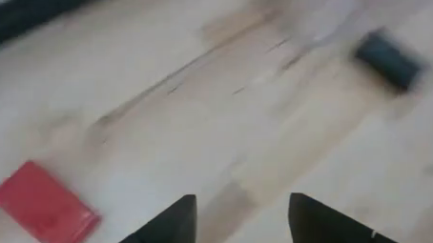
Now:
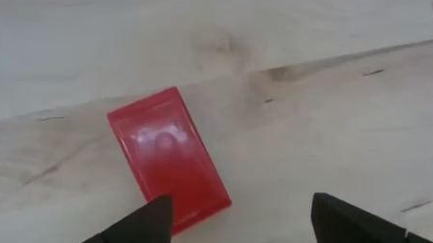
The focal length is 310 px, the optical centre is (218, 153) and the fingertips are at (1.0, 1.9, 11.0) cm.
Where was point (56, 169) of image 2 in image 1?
out of view
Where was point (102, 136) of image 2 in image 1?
out of view
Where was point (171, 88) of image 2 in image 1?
[27, 162]
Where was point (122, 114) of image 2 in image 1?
out of view
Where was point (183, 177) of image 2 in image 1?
[57, 212]
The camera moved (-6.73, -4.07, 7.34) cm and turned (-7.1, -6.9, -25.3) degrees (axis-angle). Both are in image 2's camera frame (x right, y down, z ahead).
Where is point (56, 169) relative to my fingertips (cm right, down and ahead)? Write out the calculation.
In image 1: out of view, so can't triangulate
Depth ~ 15.1 cm
Right of the camera = (x - centre x) * depth / focal length = (56 - 218) * 15.1 / 310 = -7.9 cm
Down from the camera = (y - centre y) * depth / focal length = (169 - 153) * 15.1 / 310 = 0.8 cm
From the fingertips = (right, down, depth) - fingertips = (-7.9, 0.8, 15.1) - (1.0, 1.9, 11.0) = (-8.9, -1.1, 4.1) cm
If I closed now, would that point be between the fingertips? no
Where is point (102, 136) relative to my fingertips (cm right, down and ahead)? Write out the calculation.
In image 1: out of view, so can't triangulate
Depth ~ 15.6 cm
Right of the camera = (x - centre x) * depth / focal length = (102 - 218) * 15.6 / 310 = -5.8 cm
Down from the camera = (y - centre y) * depth / focal length = (136 - 153) * 15.6 / 310 = -0.9 cm
From the fingertips = (right, down, depth) - fingertips = (-5.8, -0.9, 15.6) - (1.0, 1.9, 11.0) = (-6.8, -2.8, 4.6) cm
If I closed now, would that point be between the fingertips? no
